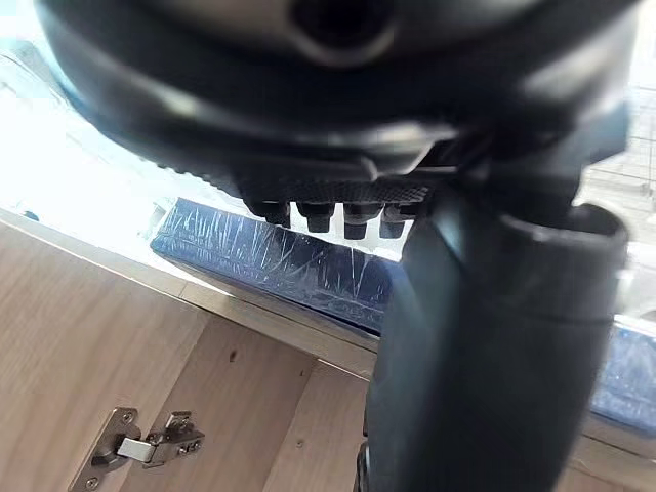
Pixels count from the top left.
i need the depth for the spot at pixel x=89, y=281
about 17.4 cm

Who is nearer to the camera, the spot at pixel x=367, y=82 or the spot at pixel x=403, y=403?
the spot at pixel x=367, y=82

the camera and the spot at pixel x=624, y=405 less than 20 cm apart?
yes

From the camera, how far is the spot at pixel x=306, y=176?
about 6.5 cm

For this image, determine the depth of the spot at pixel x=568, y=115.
about 4.5 cm

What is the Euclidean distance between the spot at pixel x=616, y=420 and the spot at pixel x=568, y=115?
about 13.3 cm

